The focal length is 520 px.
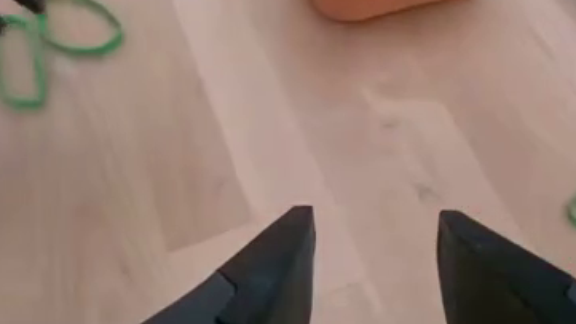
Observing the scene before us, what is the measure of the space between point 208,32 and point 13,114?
0.127 m

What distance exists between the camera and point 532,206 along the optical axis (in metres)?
0.296

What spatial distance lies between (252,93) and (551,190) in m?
0.193

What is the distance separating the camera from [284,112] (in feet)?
1.060

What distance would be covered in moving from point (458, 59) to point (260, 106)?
0.141m

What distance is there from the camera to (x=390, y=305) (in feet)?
0.883

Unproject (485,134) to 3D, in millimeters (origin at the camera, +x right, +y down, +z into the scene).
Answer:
(126, -17, 319)

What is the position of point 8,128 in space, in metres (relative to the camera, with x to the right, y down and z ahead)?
(-0.161, -0.020, 0.312)

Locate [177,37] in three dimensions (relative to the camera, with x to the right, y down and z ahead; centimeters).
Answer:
(-7.2, -8.3, 34.8)

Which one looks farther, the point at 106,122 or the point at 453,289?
the point at 106,122

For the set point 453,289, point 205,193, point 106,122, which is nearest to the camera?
point 453,289

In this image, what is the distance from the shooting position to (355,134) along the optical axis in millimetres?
316

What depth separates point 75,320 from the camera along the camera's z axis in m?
0.263

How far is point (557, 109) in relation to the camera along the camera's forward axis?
0.330 metres

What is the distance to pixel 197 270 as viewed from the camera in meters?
0.276

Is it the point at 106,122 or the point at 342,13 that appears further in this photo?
the point at 342,13

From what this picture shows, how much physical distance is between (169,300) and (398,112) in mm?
173

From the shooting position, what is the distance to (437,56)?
1.142ft

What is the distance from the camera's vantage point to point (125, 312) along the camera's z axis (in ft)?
0.871

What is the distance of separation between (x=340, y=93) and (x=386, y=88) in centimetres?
3.1

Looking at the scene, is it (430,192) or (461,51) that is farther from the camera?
(461,51)

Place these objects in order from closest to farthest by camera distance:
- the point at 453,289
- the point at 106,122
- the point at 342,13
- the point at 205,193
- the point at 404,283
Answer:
the point at 453,289
the point at 404,283
the point at 205,193
the point at 106,122
the point at 342,13

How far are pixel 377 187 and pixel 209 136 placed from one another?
10.4cm
